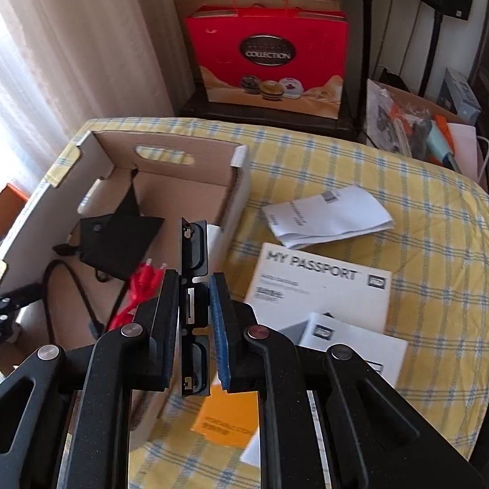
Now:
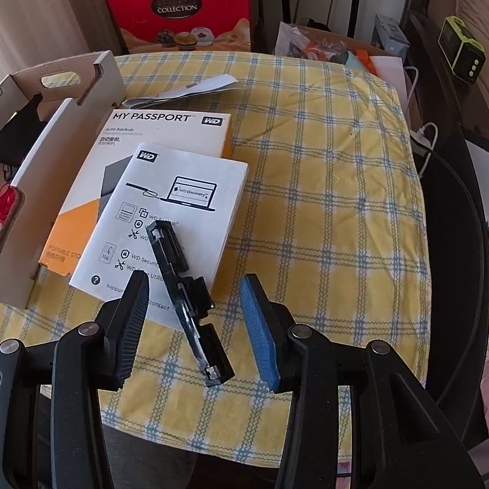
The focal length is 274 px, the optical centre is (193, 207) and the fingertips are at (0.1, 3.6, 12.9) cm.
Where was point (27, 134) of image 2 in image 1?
[131, 238]
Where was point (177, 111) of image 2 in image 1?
[342, 262]
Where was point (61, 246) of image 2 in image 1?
[222, 419]
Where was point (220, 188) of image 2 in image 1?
[387, 368]
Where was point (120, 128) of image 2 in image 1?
[281, 277]
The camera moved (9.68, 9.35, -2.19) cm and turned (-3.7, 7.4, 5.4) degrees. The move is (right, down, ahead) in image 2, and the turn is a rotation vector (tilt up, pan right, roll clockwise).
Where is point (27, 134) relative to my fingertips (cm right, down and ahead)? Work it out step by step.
Same point in image 1: (131, 238)
Lens distortion: too large to triangulate
Estimated depth: about 23.9 cm
Right of the camera: about -17.2 cm
Down from the camera: about -7.6 cm
From the fingertips = (right, down, depth) - fingertips = (-17.2, -7.6, 23.9) - (0.1, 3.6, 12.9) = (-17.3, -11.2, 11.0) cm
Between the fingers? no
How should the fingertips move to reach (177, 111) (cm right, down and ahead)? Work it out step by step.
Same point in image 1: (342, 262)
Lens distortion: too large to triangulate
Estimated depth: about 20.3 cm
Right of the camera: about -1.2 cm
Down from the camera: about -7.4 cm
From the fingertips = (right, down, depth) - fingertips = (-1.2, -7.4, 20.3) - (0.1, 3.6, 12.9) = (-1.3, -11.0, 7.4) cm
Between the fingers? no
